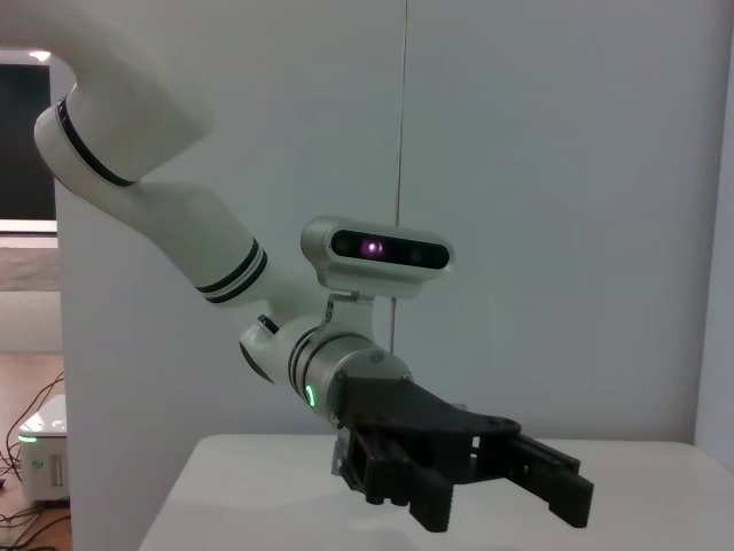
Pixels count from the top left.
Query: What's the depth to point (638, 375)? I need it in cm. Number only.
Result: 84.2
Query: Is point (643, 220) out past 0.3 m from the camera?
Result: Yes
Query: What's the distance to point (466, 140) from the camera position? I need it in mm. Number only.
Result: 786
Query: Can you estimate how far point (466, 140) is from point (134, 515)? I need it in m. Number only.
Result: 0.600
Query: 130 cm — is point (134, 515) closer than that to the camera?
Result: Yes
